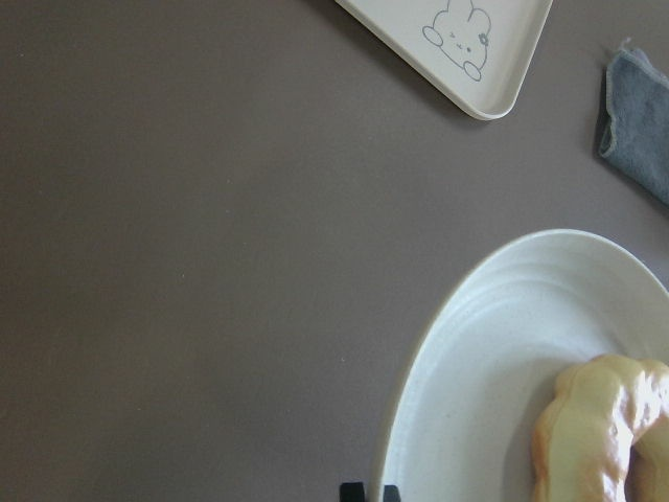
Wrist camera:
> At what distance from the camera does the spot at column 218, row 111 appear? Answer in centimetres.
27.7 centimetres
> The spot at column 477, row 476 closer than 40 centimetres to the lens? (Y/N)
Y
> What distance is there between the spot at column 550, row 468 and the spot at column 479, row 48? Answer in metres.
0.311 metres
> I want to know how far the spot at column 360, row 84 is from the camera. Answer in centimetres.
32.3 centimetres
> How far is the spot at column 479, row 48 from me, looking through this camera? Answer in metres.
0.378 metres
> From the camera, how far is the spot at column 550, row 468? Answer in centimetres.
18.2 centimetres
